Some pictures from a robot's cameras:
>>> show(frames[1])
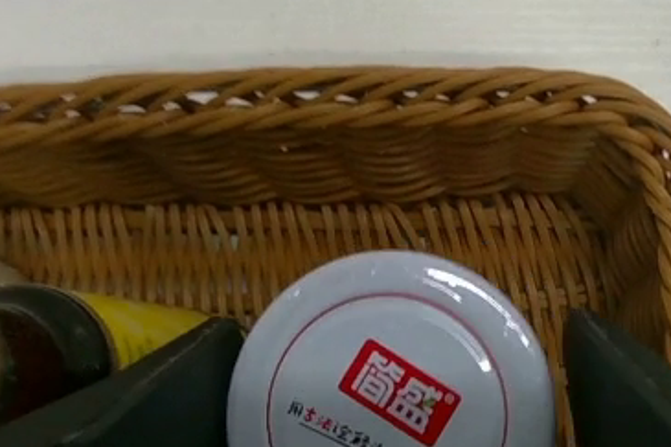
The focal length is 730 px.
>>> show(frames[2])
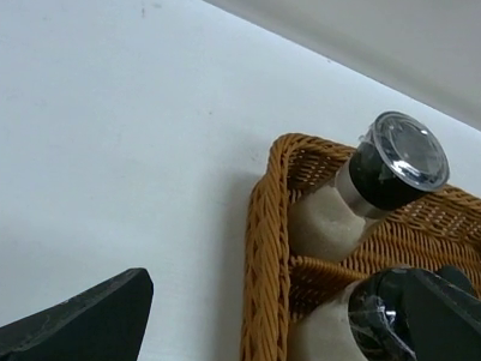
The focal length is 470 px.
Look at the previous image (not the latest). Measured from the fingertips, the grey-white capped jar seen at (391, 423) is 2.2 centimetres away.
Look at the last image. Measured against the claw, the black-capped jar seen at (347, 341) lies right.
